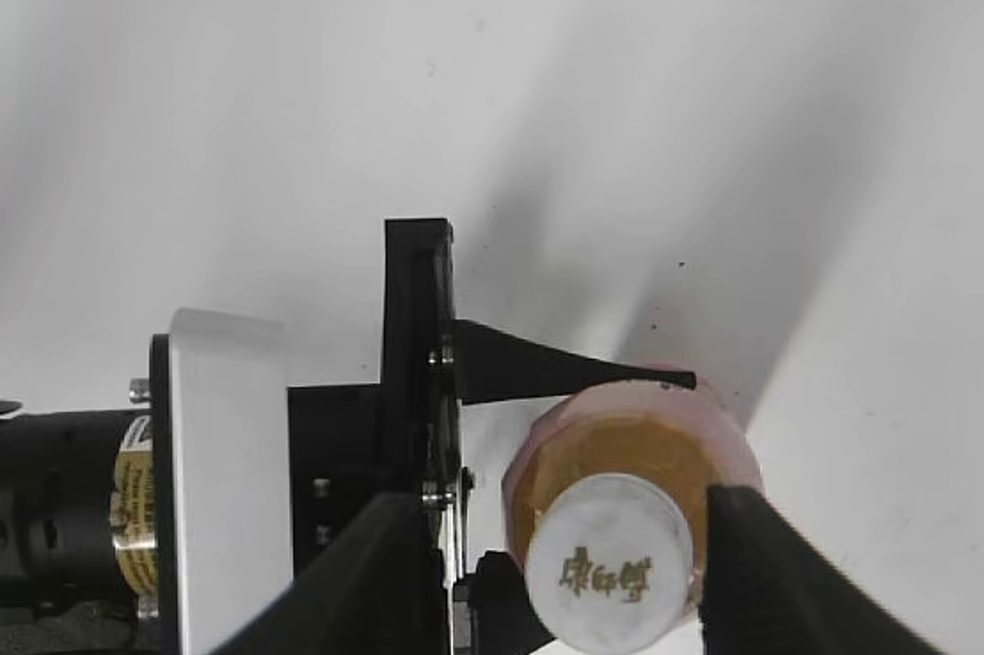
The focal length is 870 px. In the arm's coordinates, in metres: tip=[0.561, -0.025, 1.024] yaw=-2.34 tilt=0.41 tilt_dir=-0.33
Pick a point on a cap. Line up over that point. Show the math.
Cap: pixel (611, 590)
Where the gripper would land: (591, 511)
Offset right in the image: about 0.004 m
Offset up in the image: about -0.013 m
Image right, in the arm's axes = (cos(yaw), sin(yaw)) = (cos(-2.34), sin(-2.34)) = (-0.696, -0.718)
Image up, in the arm's axes = (-sin(yaw), cos(yaw)) = (0.718, -0.696)
Move = offset right * image right + offset up * image up = 0.004 * (-0.696, -0.718) + (-0.013) * (0.718, -0.696) = (-0.012, 0.006) m
Target = tip + move = (0.561, -0.025) + (-0.012, 0.006) = (0.549, -0.019) m
Length of the move = sqrt((-0.012)^2 + 0.006^2) = 0.013 m
Lined up to begin with (within 0.02 m)? 0.013 < 0.02, so yes
